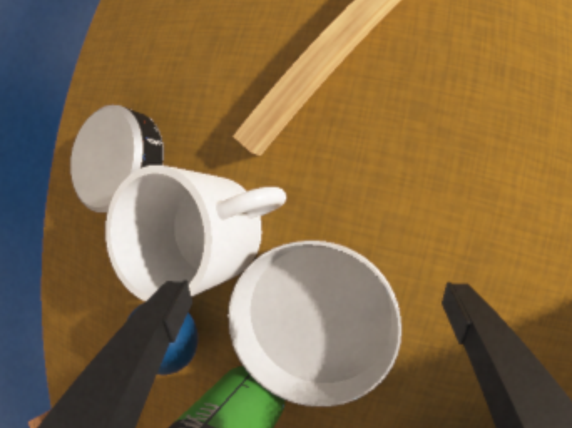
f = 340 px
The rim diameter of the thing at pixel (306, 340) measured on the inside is 107 mm.
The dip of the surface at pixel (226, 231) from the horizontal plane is 89 degrees.
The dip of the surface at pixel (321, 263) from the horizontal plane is 0 degrees.
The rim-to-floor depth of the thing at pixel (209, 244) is 68 mm.
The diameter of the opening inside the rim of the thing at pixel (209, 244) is 69 mm.
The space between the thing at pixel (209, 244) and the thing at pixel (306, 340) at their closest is 6 mm.
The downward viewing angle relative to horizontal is 73 degrees.
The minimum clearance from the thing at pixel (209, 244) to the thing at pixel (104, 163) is 22 mm.
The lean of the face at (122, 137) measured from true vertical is 90 degrees.
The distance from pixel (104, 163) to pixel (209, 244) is 134 mm.
